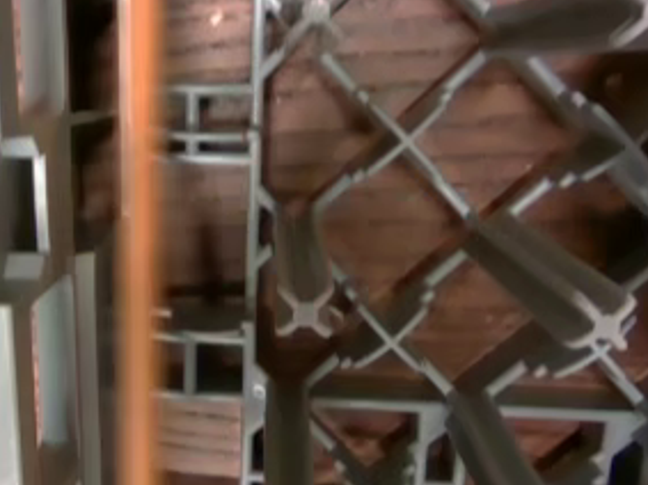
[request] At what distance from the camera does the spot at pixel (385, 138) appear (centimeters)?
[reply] Approximately 21.9 centimetres.
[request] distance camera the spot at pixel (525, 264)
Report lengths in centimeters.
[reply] The spot at pixel (525, 264) sits about 16.8 centimetres away.
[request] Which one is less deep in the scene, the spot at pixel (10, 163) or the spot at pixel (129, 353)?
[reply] The spot at pixel (10, 163) is nearer.
